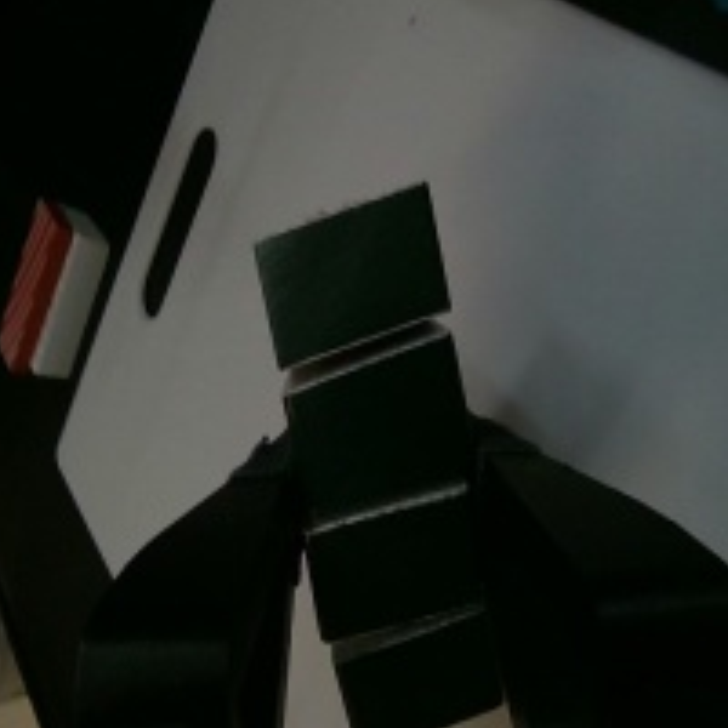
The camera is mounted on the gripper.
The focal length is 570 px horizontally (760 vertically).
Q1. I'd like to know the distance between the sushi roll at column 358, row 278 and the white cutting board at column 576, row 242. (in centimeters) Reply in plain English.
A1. The 3D distance between the sushi roll at column 358, row 278 and the white cutting board at column 576, row 242 comes to 10.1cm.

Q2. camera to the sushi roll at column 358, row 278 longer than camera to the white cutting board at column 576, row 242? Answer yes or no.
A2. No

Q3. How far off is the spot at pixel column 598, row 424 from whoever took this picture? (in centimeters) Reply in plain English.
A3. Relative to the camera, the spot at pixel column 598, row 424 sits at a depth of 17.5cm.

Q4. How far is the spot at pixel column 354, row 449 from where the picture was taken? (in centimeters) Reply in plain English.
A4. The camera is separated from the spot at pixel column 354, row 449 by 11.4cm.

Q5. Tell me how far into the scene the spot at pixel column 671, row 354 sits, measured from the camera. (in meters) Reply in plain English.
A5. In camera coordinates, the spot at pixel column 671, row 354 has a depth of 0.165m.

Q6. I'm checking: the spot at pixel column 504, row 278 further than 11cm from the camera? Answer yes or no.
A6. Yes

